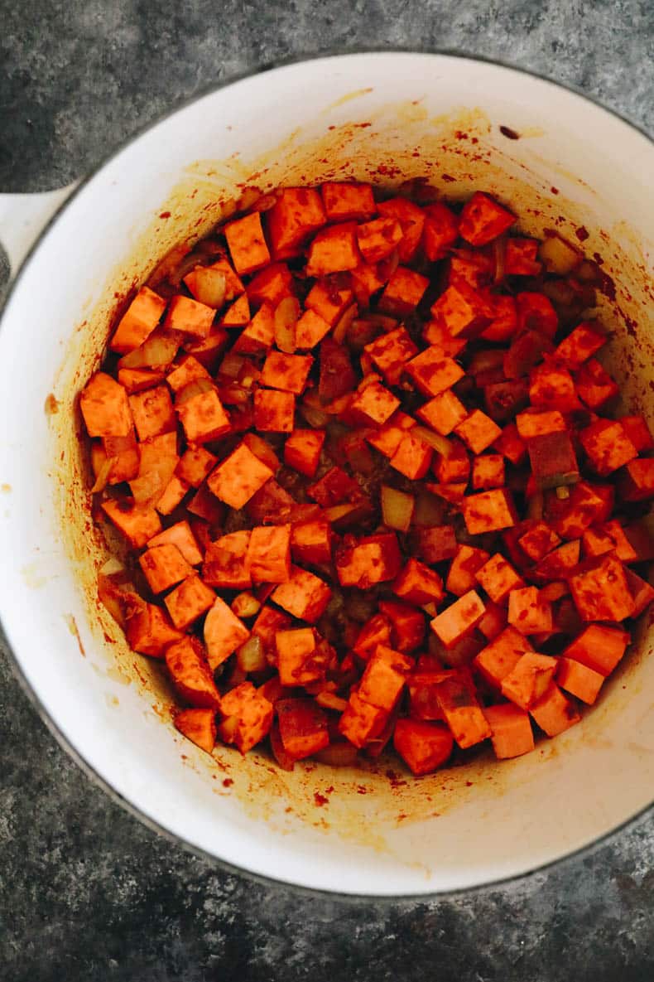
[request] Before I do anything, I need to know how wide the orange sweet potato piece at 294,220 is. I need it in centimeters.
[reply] 1.6cm.
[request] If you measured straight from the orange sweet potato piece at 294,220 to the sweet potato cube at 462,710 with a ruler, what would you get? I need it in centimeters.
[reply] 15.7cm.
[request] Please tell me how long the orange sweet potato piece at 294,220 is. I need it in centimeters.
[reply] 2.4cm.
